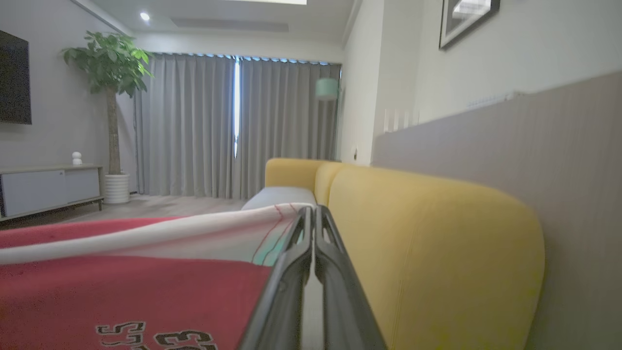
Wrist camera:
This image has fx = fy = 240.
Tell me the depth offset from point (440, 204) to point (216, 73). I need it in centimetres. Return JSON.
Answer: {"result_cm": 297.4}
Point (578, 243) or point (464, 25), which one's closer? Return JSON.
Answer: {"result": "point (578, 243)"}
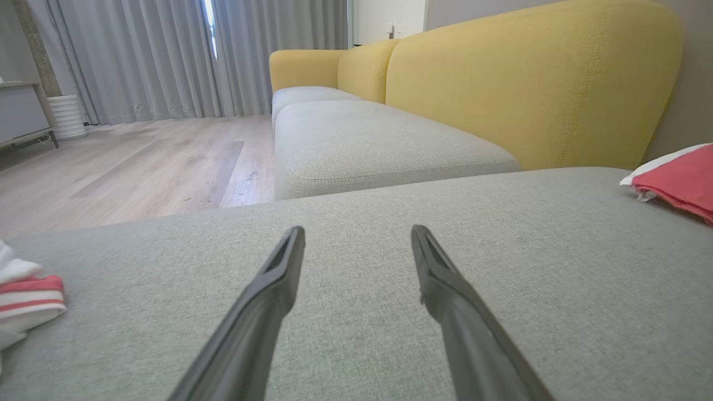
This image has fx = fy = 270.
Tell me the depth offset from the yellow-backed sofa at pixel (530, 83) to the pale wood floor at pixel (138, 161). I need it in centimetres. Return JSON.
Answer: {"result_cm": 105.3}
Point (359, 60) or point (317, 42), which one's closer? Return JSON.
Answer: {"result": "point (359, 60)"}
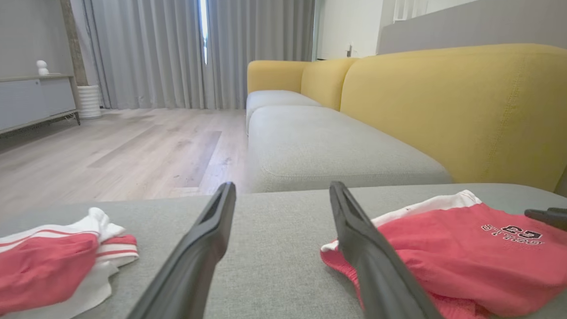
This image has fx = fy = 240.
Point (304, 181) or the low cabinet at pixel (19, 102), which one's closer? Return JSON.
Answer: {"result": "point (304, 181)"}
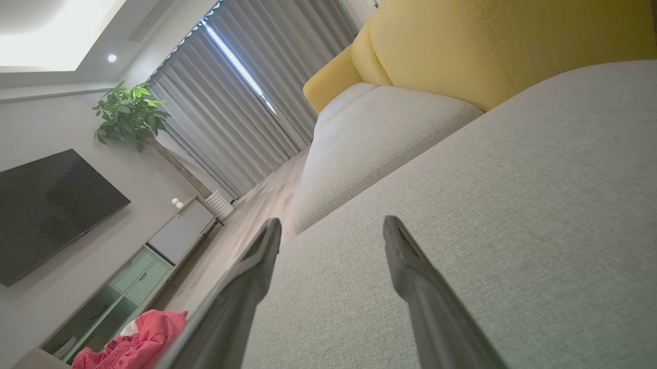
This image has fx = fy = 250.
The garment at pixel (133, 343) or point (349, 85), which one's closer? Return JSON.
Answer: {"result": "garment at pixel (133, 343)"}
